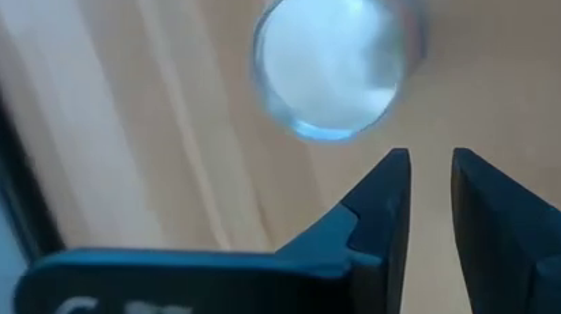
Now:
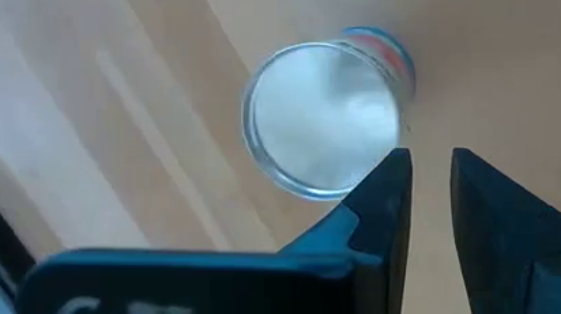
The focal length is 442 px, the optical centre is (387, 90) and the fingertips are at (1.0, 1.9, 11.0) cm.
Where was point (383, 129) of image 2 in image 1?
[383, 92]
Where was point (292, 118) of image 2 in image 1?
[301, 55]
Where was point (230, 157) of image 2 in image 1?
[231, 95]
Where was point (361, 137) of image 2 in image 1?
[362, 94]
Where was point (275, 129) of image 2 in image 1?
[282, 60]
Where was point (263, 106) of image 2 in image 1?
[275, 32]
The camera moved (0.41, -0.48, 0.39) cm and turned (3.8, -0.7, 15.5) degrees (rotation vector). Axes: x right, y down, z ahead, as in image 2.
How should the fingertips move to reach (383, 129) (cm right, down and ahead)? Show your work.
Match in image 1: (383, 92)
Lens distortion: small
Without the rotation = (383, 92) rotated by (-3.8, 0.7, -15.5) degrees = (393, 121)
Shift in x = 393 - 383 = 10 px
Pixels from centre = 393 - 387 = 6 px
Depth = (focal length * move right - pixels from centre * move ahead) / shift = (442 * 0.41 - 6 * 0.39) / 10 = (181.22 - 2.34) / 10 = 178.88 / 10 = 17.9 cm
Right of the camera = (x - centre x) * depth / focal length = (383 - 387) * 17.9 / 442 = -0.2 cm
Down from the camera = (y - centre y) * depth / focal length = (129 - 90) * 17.9 / 442 = 1.6 cm
From the fingertips = (right, down, depth) - fingertips = (-0.2, 1.6, 17.9) - (1.0, 1.9, 11.0) = (-1.2, -0.3, 6.9) cm
Between the fingers? no
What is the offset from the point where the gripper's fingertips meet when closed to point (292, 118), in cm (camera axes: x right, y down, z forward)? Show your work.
Match in image 1: (301, 55)
Lens distortion: small
Without the rotation = (301, 55) rotated by (-3.8, 0.7, -15.5) degrees = (304, 107)
Shift in x = 304 - 292 = 12 px
Pixels from centre = 304 - 387 = -83 px
Depth = (focal length * move right - pixels from centre * move ahead) / shift = (442 * 0.41 - (-83) * 0.39) / 12 = (181.22 - (-32.37)) / 12 = 213.59 / 12 = 17.8 cm
Right of the camera = (x - centre x) * depth / focal length = (292 - 387) * 17.8 / 442 = -3.8 cm
Down from the camera = (y - centre y) * depth / focal length = (118 - 90) * 17.8 / 442 = 1.1 cm
From the fingertips = (right, down, depth) - fingertips = (-3.8, 1.1, 17.8) - (1.0, 1.9, 11.0) = (-4.8, -0.8, 6.8) cm
Between the fingers? no
